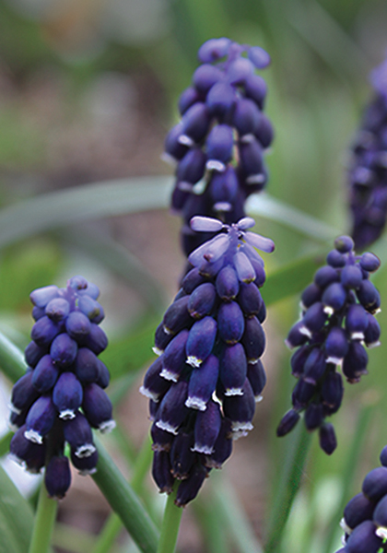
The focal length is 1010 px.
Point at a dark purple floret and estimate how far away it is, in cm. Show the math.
Pixel: (209, 358)
Edge pixels: (179, 504), (242, 219)
Apparent size = sqrt((242 - 179)^2 + (504 - 219)^2) = 292 px
Physical size ≈ 3.5 cm
Depth = focal length * physical size / apparent size = 1010 * 3.5 / 292 = 12.1 cm
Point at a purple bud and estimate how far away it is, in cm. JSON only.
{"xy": [203, 383], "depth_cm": 11.9}
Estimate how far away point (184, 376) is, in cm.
12.4
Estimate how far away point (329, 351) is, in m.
0.134
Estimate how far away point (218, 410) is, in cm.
12.3
